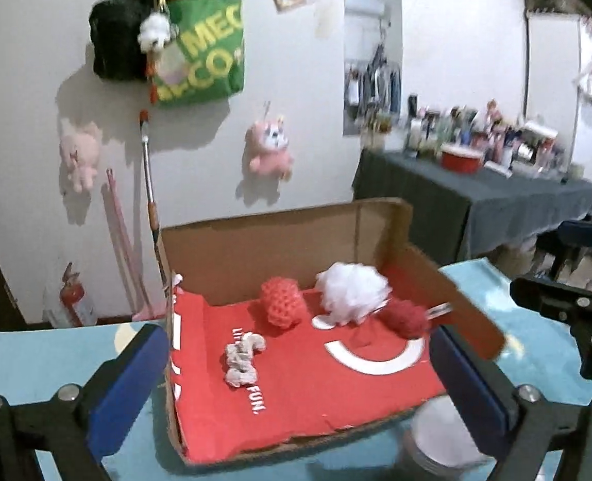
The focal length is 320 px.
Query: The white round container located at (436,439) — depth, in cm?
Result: 15.1
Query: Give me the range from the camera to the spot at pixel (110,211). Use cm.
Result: 113.8
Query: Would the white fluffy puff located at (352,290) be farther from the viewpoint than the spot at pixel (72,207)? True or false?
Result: False.
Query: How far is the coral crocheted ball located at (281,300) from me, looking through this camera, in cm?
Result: 39.2
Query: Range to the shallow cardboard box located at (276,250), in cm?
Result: 44.3
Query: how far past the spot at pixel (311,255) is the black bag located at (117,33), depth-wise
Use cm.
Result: 23.1
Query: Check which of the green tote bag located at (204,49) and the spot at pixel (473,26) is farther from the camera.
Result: spot at pixel (473,26)
